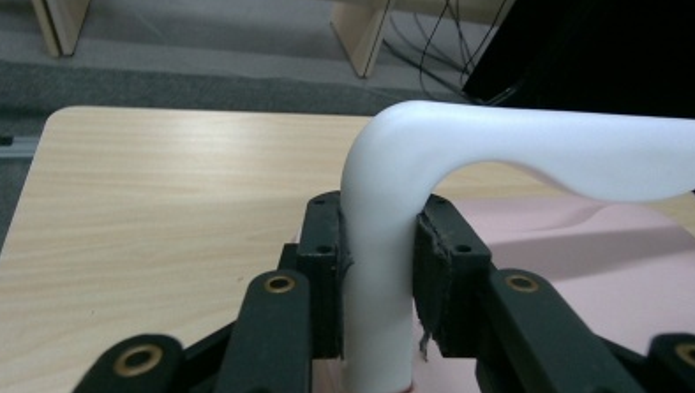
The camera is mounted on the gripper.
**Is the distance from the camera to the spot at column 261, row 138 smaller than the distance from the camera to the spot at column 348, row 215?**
no

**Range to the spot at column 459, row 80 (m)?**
1.96

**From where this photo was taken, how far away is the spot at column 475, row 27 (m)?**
1.77

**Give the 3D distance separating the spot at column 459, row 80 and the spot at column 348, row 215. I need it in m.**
2.04

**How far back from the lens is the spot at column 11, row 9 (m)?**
1.47

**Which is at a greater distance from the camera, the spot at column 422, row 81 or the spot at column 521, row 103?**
spot at column 422, row 81

